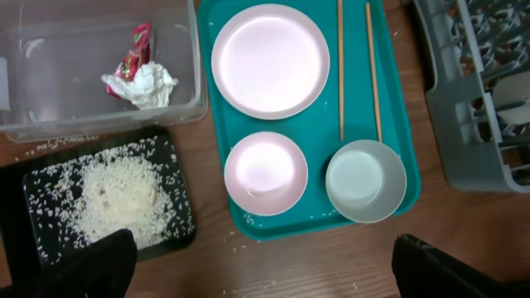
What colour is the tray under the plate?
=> Teal green
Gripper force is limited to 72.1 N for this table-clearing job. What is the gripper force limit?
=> The gripper force limit is 72.1 N.
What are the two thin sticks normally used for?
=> Picking up food
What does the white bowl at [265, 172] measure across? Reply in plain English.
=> The white bowl at [265, 172]: about 12.7 centimeters.
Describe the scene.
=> A wooden table is seen from above, with tableware and a pair of thin sticks set out on a tray. To the left are a clear plastic bin with crumpled items inside and a dark tray covered in white grains. A grey rack stands at the upper right, and two dark gripper fingers show at the bottom edge.
